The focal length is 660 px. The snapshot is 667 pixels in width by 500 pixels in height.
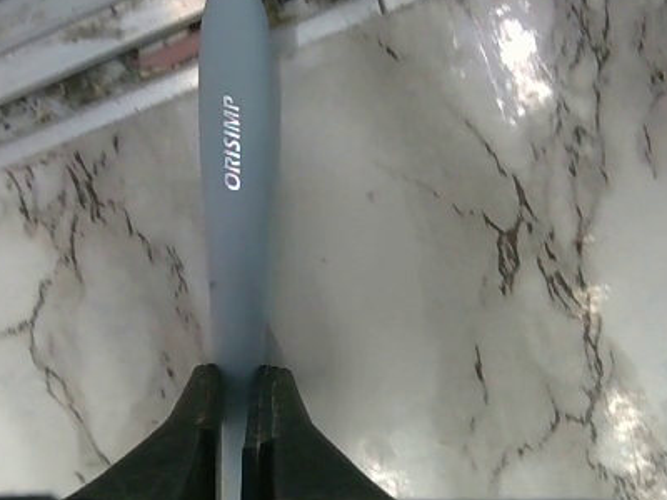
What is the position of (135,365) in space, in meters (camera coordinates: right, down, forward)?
(-0.047, 0.027, 0.150)

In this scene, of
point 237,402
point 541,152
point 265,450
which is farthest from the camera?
point 541,152

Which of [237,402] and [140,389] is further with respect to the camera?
[140,389]

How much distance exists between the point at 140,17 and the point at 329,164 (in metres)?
0.06

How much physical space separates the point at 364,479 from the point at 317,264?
0.07 m

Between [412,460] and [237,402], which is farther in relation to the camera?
[412,460]

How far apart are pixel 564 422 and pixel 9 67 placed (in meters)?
0.15

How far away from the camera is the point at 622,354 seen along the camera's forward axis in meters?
0.15

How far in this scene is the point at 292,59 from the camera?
0.14 metres

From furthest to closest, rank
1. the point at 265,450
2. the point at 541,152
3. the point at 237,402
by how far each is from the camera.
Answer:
the point at 541,152 > the point at 237,402 > the point at 265,450

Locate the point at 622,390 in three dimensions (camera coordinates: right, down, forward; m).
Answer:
(0.064, 0.031, 0.148)

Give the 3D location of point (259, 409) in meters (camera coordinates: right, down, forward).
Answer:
(-0.013, 0.028, 0.111)

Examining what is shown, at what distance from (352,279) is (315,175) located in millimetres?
24

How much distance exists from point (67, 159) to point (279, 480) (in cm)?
9.3

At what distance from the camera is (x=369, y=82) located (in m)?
0.14

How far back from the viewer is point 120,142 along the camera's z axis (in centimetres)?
13.9

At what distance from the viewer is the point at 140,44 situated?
154mm

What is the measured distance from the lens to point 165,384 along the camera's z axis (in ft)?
0.49

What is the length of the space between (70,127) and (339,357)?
85 millimetres

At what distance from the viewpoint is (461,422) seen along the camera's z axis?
0.15 metres

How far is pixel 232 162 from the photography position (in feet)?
0.41

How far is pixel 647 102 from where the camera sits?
0.14 metres

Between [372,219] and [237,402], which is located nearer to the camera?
[237,402]
